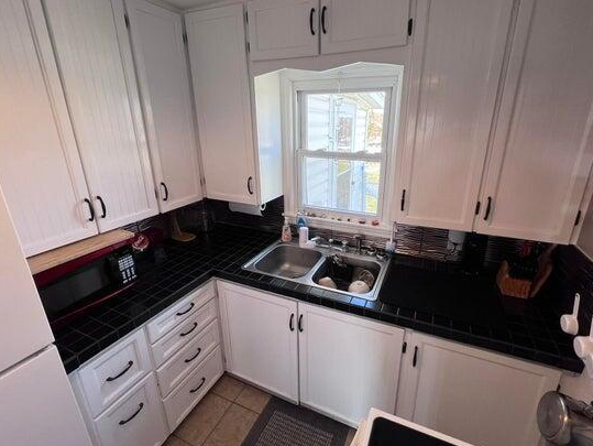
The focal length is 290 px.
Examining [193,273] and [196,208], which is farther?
[196,208]

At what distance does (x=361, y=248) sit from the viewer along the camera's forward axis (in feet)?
6.20

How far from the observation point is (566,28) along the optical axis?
3.20 ft

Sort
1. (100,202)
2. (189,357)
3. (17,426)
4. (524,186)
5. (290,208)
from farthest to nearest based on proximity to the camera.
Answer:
(290,208) > (189,357) > (100,202) > (524,186) > (17,426)

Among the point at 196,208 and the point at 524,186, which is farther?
the point at 196,208

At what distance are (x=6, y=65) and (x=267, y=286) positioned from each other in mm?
1392

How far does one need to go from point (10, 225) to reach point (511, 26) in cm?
183

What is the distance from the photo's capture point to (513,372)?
45.8 inches

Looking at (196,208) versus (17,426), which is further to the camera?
(196,208)

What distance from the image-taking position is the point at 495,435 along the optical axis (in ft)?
4.24

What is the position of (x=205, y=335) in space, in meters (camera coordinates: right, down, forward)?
(-0.55, 0.68, 1.82)

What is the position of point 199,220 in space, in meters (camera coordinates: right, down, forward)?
(-0.75, -0.02, 2.32)

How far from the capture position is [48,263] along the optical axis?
1238 mm

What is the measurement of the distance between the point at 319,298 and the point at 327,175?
902mm

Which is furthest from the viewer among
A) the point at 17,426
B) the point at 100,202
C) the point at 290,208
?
the point at 290,208

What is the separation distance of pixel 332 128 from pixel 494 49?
3.25ft

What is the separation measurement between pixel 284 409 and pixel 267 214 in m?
1.29

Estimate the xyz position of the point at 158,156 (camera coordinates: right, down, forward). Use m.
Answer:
(-0.79, -0.39, 1.70)

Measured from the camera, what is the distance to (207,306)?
5.86 ft

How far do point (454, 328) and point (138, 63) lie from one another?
6.52 feet

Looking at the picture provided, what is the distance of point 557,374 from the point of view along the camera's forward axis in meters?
1.10

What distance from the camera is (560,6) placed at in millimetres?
963

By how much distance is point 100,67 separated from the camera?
1370mm
